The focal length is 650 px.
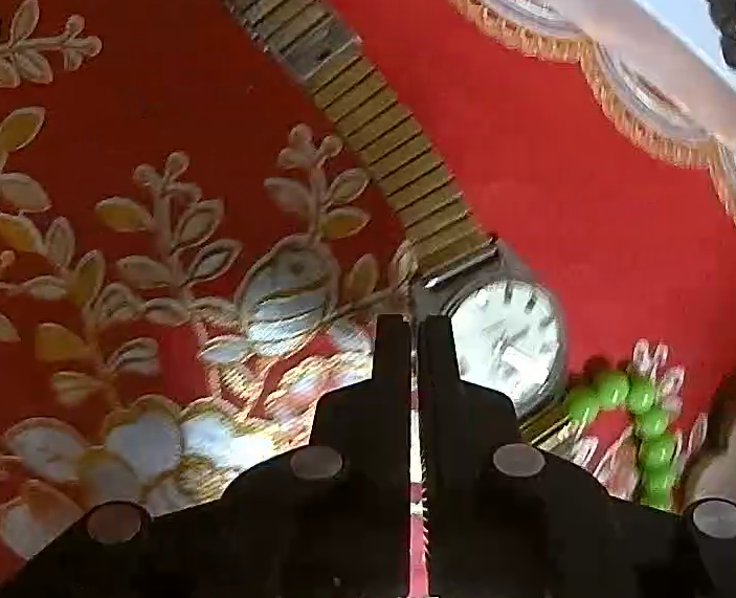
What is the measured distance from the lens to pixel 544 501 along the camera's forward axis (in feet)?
0.251

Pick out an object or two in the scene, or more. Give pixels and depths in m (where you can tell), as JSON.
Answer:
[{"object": "watch", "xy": [415, 168], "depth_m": 0.143}, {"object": "green bead bracelet", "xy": [644, 415]}]

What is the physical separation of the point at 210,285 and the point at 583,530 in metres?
0.094

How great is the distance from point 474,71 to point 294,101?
0.043 metres

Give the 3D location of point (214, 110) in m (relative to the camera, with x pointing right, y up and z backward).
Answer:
(-0.034, 0.040, -0.132)

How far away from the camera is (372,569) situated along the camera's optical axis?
7.6cm

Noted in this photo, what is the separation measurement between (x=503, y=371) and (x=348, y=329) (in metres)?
0.037

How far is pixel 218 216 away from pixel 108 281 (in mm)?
28

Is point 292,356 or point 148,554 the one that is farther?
point 292,356

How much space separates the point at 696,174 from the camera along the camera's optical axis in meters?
0.160

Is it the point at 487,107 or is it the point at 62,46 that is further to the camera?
the point at 487,107

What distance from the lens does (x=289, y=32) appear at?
0.438 feet

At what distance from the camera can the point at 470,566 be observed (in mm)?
78

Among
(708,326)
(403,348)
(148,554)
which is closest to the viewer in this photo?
(148,554)

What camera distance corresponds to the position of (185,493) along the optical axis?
14.1cm

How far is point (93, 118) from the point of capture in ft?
0.417

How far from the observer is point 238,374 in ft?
0.461

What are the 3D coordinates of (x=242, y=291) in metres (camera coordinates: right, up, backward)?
(-0.027, 0.001, -0.139)
